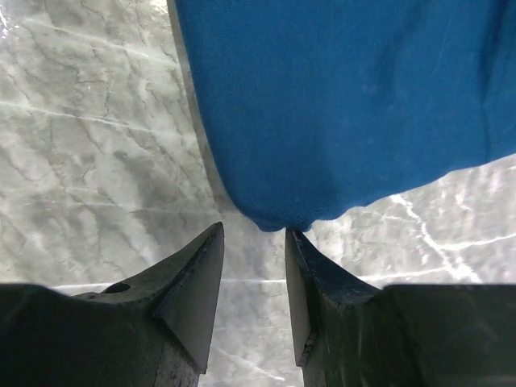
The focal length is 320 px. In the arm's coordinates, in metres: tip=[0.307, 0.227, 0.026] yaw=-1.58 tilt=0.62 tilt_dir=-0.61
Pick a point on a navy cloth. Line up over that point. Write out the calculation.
Navy cloth: pixel (339, 105)
Spot straight below the gripper: (244, 218)
Error right in the image ≈ 0.045 m
Error up in the image ≈ 0.055 m
Image right, in the arm's axes = (cos(yaw), sin(yaw)) = (cos(-1.58), sin(-1.58)) = (-0.009, -1.000)
Image up, in the arm's axes = (-sin(yaw), cos(yaw)) = (1.000, -0.009)
Move = error right × image right + error up × image up = 0.045 × (-0.009, -1.000) + 0.055 × (1.000, -0.009) = (0.055, -0.045) m
Target = tip + move = (0.307, 0.227) + (0.055, -0.045) = (0.362, 0.182) m
Distance to move = √(0.055² + (-0.045)²) = 0.071 m
Lined up before the move (within 0.02 m)? 0.071 ≥ 0.02, so no
